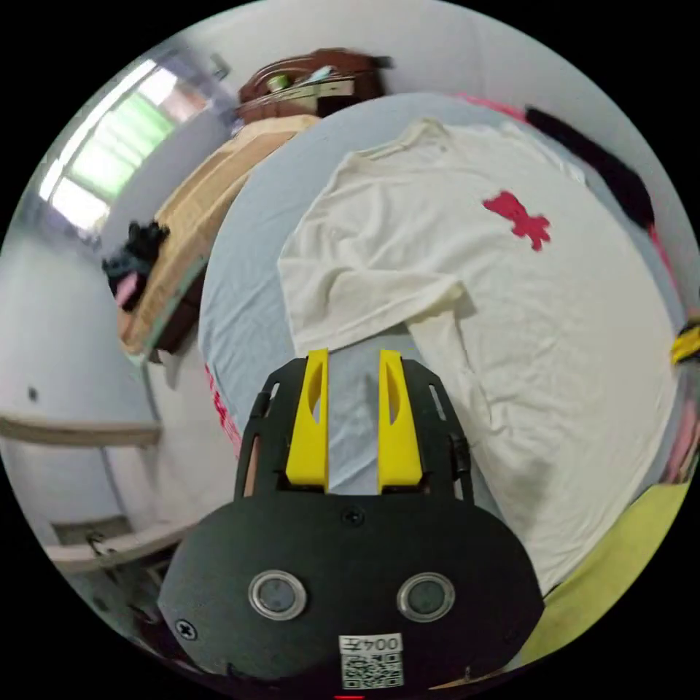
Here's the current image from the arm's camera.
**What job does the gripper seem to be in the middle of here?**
Folding or arranging a garment

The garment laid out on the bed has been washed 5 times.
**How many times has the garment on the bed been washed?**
5 times

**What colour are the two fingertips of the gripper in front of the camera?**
Yellow

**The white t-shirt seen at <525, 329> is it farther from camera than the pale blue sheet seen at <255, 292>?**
no

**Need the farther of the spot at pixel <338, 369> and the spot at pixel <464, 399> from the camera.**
the spot at pixel <338, 369>

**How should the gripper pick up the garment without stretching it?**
Pinch it gently by a sleeve or hem edge and lift it slowly.

